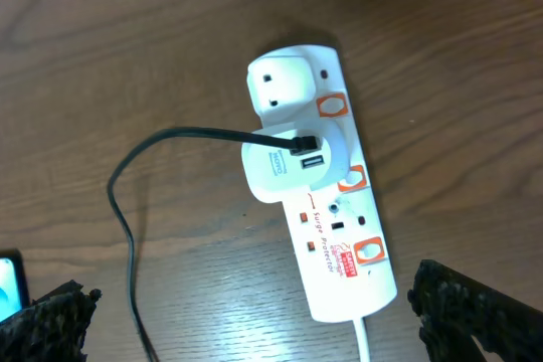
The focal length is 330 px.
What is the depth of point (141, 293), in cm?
31.0
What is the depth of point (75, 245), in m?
0.325
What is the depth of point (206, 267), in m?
0.292
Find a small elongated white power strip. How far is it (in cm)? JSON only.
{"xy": [316, 181], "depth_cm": 20.7}
